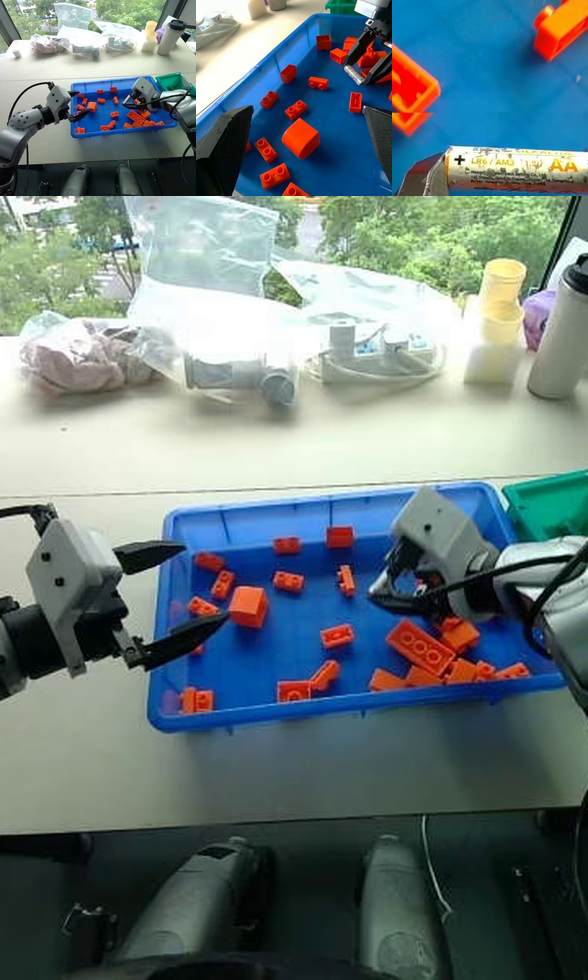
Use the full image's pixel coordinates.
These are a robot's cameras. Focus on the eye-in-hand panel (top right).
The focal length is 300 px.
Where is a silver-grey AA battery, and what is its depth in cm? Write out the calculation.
Location: (520, 171)
Opposite edges: (520, 190), (522, 149)
Size in the image = √((522 − 520)² + (190 − 149)²) = 41 px
Real size ≈ 1.3 cm
Distance = focal length × real size ÷ size in the image = 300 × 1.3 ÷ 41 = 9.5 cm
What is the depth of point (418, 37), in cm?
13.7
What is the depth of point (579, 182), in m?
0.094
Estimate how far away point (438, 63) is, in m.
0.133
